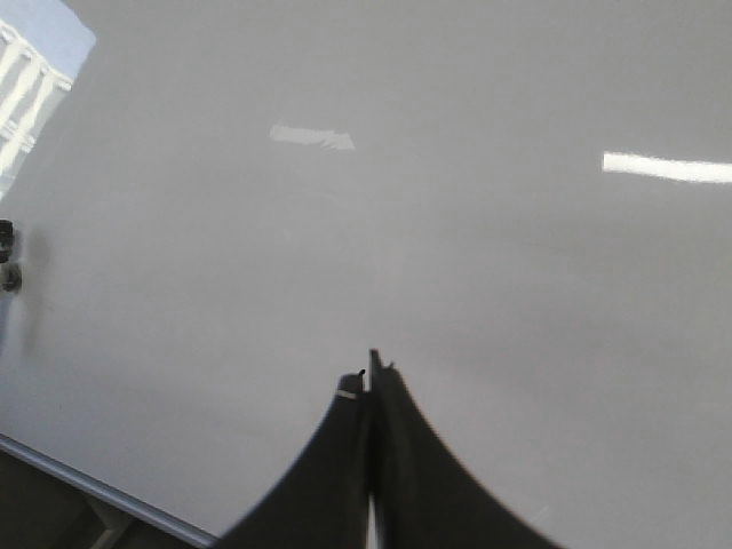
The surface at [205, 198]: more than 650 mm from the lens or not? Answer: No.
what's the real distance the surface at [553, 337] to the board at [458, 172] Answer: 122 mm.
